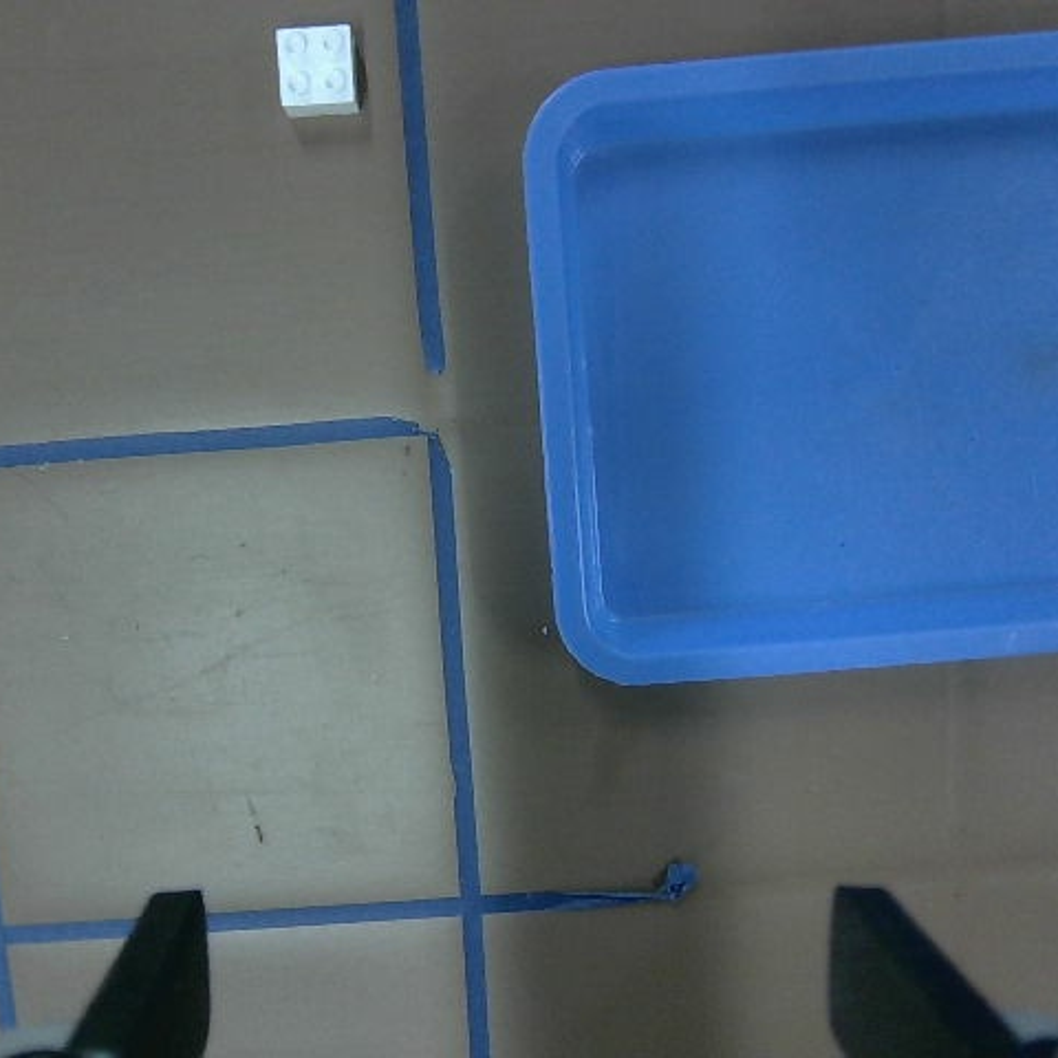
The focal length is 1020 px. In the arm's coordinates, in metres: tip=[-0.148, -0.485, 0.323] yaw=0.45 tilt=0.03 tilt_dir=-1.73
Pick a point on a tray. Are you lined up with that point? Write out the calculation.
Tray: at (836, 355)
Where the gripper would land: (482, 562)
Error right in the picture ≈ 0.165 m
Error up in the picture ≈ 0.096 m
Picture right, in the arm's axes = (cos(yaw), sin(yaw)) = (cos(0.45), sin(0.45)) = (0.900, 0.435)
Picture up, in the arm's axes = (-sin(yaw), cos(yaw)) = (-0.435, 0.900)
Move = error right × picture right + error up × picture up = 0.165 × (0.900, 0.435) + 0.096 × (-0.435, 0.900) = (0.107, 0.158) m
Goal = tip + move = (-0.148, -0.485) + (0.107, 0.158) = (-0.041, -0.327) m
Length of the move = √(0.107² + 0.158²) = 0.191 m
Lined up (within 0.02 m)? 0.191 ≥ 0.02, so no
